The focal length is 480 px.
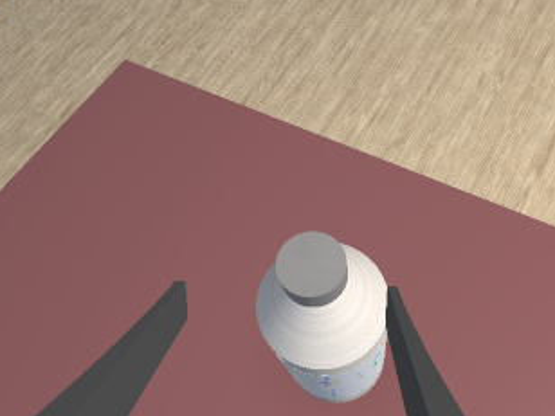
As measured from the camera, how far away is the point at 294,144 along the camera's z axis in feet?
1.419

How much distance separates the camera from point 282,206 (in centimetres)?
40.2

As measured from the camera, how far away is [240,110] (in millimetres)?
465

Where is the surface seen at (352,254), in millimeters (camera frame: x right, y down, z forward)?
(38, 24, 236)

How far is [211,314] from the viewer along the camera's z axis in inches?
14.34

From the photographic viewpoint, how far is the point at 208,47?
5.320 ft

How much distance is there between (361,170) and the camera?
40.7cm

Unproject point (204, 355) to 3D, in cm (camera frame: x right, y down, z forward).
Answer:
(-5.3, 10.9, 34.9)

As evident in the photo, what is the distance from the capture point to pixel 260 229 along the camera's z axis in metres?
0.394

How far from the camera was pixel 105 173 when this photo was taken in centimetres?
45.3

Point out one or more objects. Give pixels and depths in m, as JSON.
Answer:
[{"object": "bottle", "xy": [323, 323], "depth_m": 0.210}]
